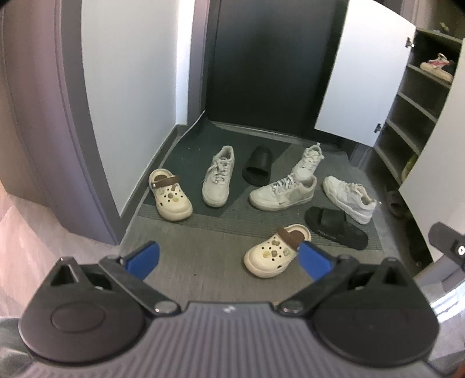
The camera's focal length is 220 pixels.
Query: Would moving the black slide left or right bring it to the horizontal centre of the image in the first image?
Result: Left.
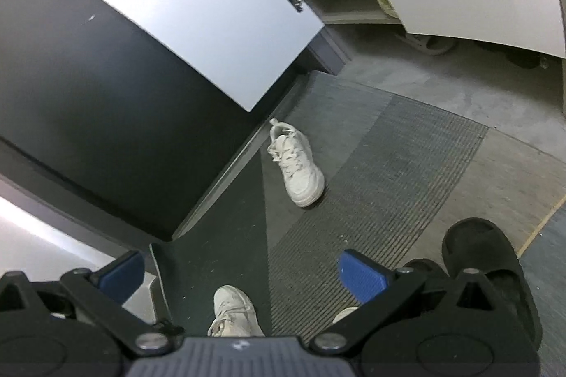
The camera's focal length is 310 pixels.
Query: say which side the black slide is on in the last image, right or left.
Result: Right.
